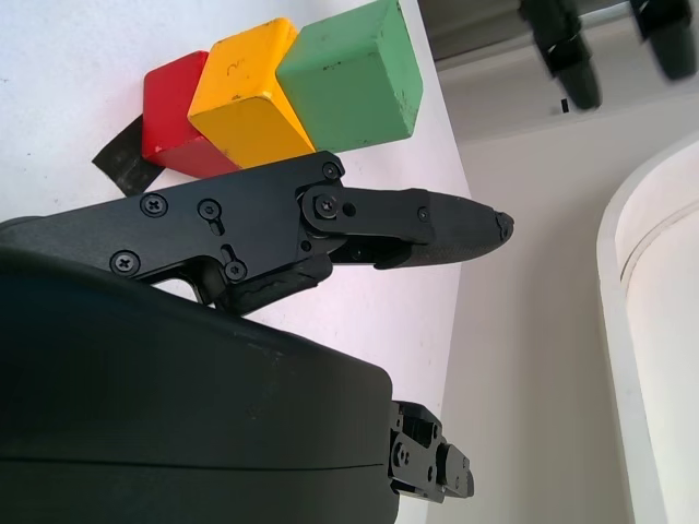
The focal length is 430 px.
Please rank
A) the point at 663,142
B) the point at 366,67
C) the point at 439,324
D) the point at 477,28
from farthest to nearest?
the point at 477,28 > the point at 663,142 > the point at 439,324 > the point at 366,67

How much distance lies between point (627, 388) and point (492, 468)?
290 millimetres

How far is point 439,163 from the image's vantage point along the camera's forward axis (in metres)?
0.771

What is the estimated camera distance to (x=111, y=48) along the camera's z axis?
222 millimetres

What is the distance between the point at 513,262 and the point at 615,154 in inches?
17.39

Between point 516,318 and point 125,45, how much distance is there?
0.935m

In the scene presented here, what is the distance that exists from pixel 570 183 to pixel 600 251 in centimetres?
39.0

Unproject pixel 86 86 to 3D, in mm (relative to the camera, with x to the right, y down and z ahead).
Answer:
(-133, -87, 209)

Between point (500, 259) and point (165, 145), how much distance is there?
99.7 centimetres

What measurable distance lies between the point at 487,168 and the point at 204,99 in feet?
4.082

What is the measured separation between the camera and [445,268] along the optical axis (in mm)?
769

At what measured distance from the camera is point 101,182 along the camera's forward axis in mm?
212

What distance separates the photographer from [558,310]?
964 mm

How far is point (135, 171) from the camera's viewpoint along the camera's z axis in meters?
0.229

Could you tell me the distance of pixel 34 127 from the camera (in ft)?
0.614

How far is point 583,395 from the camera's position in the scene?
2.720 feet

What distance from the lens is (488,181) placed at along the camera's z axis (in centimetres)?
128.4

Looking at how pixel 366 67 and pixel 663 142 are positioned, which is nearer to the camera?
pixel 366 67

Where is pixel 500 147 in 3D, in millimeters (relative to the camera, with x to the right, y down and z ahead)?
(454, -368, 1364)

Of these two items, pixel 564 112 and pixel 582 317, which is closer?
pixel 582 317

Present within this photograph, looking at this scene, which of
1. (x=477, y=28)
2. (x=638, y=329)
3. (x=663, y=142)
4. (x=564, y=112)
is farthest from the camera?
(x=477, y=28)

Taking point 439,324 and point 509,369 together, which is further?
point 509,369

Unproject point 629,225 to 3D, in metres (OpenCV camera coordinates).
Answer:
(0.591, -0.083, 0.927)
